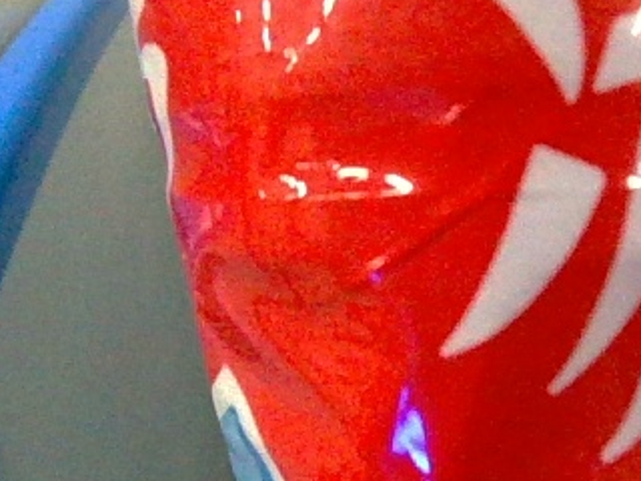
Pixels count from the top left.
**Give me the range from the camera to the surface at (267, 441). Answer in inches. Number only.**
2.5

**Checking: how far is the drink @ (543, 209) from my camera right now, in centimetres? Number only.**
5.5

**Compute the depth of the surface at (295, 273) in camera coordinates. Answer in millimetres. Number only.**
63

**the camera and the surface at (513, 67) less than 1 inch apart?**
no

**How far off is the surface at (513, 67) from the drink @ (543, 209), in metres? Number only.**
0.010

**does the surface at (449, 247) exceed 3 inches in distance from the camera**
no

